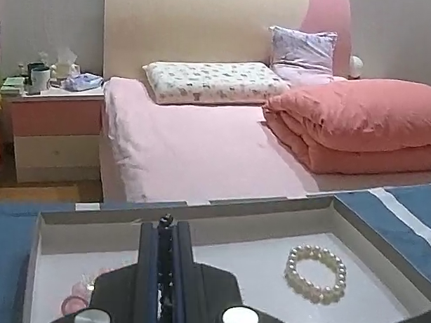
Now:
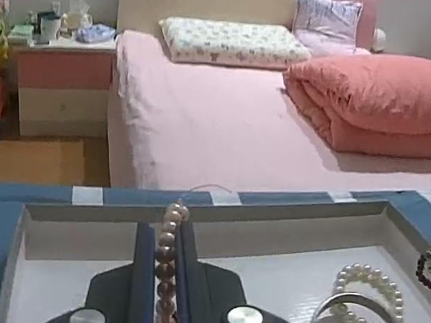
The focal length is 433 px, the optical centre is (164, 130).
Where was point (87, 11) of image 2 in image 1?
[74, 61]
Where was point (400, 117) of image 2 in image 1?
[372, 136]
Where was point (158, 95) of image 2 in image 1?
[145, 135]
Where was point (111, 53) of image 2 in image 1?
[100, 99]
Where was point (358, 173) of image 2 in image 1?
[336, 191]
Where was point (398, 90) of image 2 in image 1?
[368, 111]
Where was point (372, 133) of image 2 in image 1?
[347, 154]
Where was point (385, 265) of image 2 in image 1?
[334, 245]
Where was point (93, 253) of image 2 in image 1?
[95, 246]
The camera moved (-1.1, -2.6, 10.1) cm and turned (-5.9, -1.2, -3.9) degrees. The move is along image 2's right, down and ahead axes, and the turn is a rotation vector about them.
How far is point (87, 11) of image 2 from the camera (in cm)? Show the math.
In image 1: (74, 61)
Lens distortion: small
Corrected for the turn = (74, 61) rotated by (5.9, 1.2, 3.9) degrees = (88, 9)
Disparity in y = 9 - 11 = -2 px, too small to triangulate
Estimated depth ~ 212.9 cm
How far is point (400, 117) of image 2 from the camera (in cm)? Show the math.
In image 1: (372, 136)
Lens distortion: too large to triangulate
Estimated depth ~ 115.7 cm
